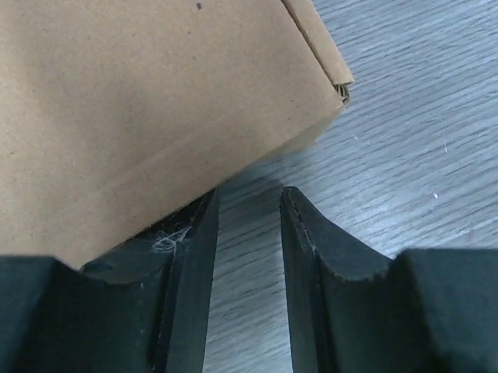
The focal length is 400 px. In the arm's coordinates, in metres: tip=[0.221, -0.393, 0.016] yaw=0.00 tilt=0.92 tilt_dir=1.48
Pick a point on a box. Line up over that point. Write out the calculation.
Box: at (97, 50)
Spot straight below the gripper: (243, 189)
Gap right in the image ~ -0.043 m
Gap up in the image ~ 0.038 m
Image right, in the arm's axes = (cos(yaw), sin(yaw)) = (cos(0.00), sin(0.00)) = (1.000, 0.000)
Image up, in the arm's axes = (-sin(yaw), cos(yaw)) = (0.000, 1.000)
Move = gap right * image right + gap up * image up = -0.043 * (1.000, 0.000) + 0.038 * (0.000, 1.000) = (-0.043, 0.038) m
New position = tip + move = (0.221, -0.393) + (-0.043, 0.038) = (0.178, -0.355) m
Length of the move = sqrt((-0.043)**2 + 0.038**2) = 0.057 m
Lined up before moving (within 0.02 m)? 0.057 >= 0.02, so no
